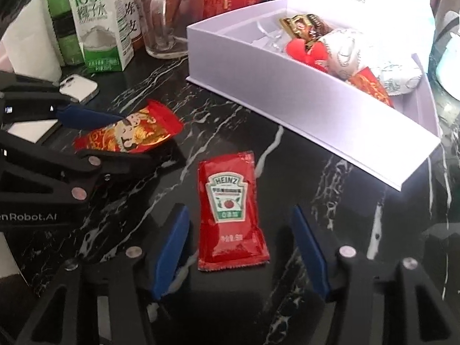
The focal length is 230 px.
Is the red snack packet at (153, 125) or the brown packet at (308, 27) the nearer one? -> the red snack packet
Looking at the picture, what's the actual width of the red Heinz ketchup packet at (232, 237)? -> 1.3 in
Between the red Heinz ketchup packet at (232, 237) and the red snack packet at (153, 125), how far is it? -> 3.7 in
